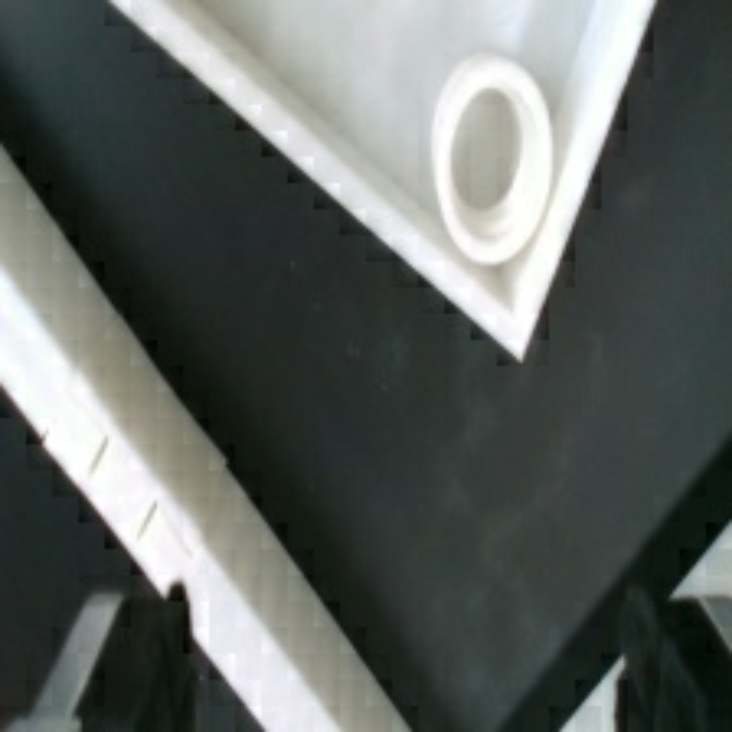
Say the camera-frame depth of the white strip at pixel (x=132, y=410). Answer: It's 181 millimeters away.
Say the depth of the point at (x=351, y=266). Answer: It's 185 millimeters away.
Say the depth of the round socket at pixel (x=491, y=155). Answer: It's 174 millimeters away.
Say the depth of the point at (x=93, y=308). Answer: It's 185 millimeters away.
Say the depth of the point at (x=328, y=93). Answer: It's 171 millimeters away.
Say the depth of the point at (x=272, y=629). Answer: It's 187 millimeters away.
